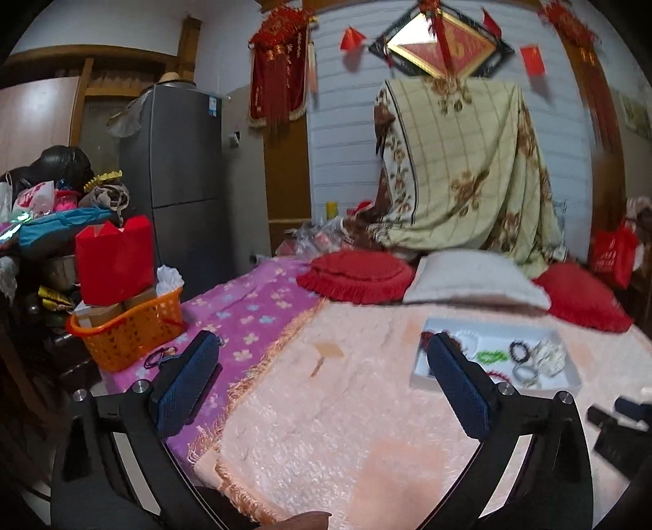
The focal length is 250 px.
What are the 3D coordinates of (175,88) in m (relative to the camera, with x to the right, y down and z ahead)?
(-0.854, -1.036, 0.990)

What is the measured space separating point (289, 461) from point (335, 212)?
1323mm

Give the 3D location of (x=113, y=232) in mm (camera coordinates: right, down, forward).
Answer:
(-390, -63, 345)

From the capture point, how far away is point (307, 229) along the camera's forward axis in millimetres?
1188

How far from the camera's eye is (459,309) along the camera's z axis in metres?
0.585

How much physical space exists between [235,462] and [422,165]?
1.284m

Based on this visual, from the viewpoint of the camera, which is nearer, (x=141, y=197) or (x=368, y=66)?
(x=141, y=197)

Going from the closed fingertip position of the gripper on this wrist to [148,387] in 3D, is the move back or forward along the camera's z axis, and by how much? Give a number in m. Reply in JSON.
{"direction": "back", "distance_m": 0.069}

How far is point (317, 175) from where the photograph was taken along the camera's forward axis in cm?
146.3

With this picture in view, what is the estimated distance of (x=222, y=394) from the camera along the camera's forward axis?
1.195ft

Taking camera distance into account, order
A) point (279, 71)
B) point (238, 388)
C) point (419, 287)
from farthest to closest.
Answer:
point (279, 71) → point (419, 287) → point (238, 388)

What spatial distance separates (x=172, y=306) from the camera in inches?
19.99

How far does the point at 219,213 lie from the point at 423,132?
1.280 meters

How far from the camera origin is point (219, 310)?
2.194 feet

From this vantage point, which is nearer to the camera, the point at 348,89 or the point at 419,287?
the point at 419,287

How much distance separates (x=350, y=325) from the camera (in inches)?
22.66

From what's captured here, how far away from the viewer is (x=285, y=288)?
816 mm

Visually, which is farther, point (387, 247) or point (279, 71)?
point (279, 71)

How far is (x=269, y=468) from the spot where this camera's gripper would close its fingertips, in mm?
242

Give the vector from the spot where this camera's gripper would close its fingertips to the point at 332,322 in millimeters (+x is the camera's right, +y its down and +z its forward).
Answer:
(24, 99, 464)

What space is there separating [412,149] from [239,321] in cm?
107.9

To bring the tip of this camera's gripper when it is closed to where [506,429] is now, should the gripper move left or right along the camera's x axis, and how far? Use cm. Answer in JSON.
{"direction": "right", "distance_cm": 5.0}

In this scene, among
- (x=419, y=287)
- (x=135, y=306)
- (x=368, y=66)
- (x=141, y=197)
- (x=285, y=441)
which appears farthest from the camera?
(x=368, y=66)

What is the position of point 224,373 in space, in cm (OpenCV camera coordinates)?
(-18.5, 20.0, 41.8)

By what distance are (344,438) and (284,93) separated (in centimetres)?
172.6

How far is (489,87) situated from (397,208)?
2.786 ft

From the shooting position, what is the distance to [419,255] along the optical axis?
1.057 meters
